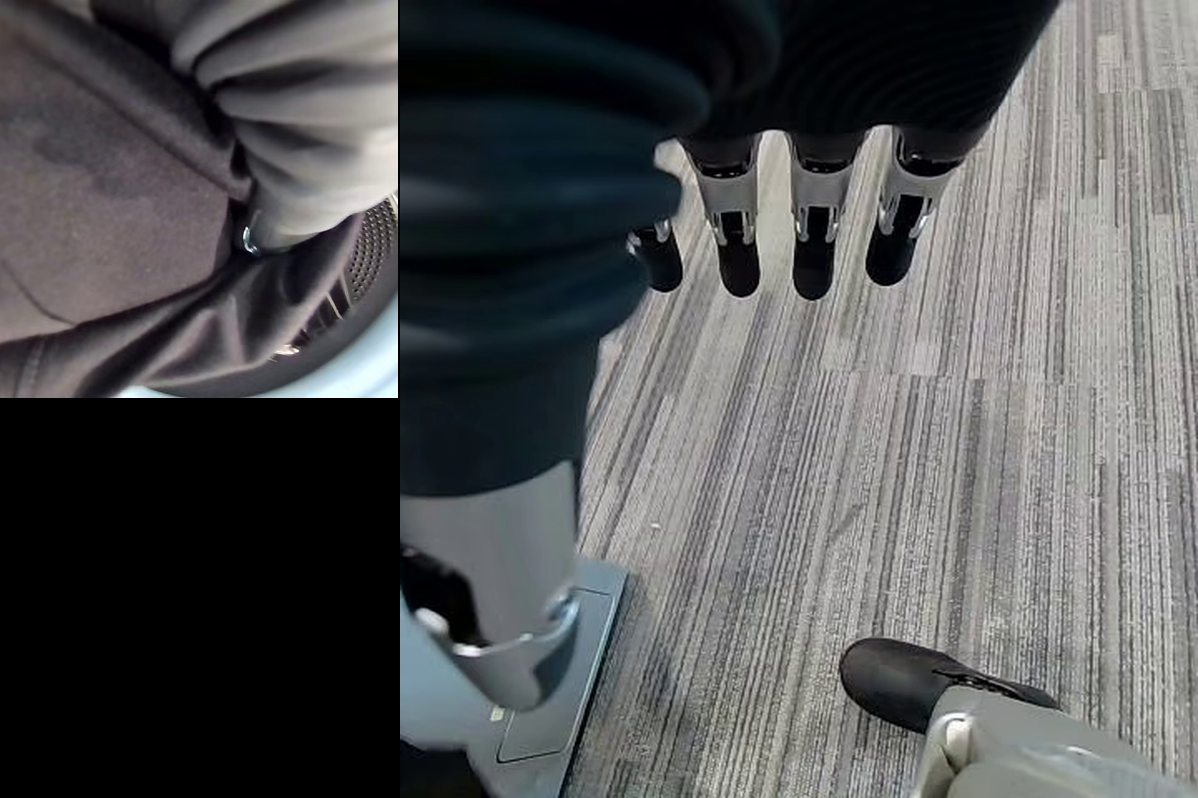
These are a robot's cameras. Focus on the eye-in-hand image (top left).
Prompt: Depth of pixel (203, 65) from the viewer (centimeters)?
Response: About 4.9 cm from the camera.

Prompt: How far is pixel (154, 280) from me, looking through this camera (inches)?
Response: It's about 2.9 in away.

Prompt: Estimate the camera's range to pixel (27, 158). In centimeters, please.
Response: Maybe 6.3 cm.

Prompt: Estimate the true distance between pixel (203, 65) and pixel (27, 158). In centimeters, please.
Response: Estimated: 4.8 cm.

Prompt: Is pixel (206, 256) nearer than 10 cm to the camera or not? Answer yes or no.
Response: Yes

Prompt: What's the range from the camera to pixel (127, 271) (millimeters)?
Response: Around 73 mm.

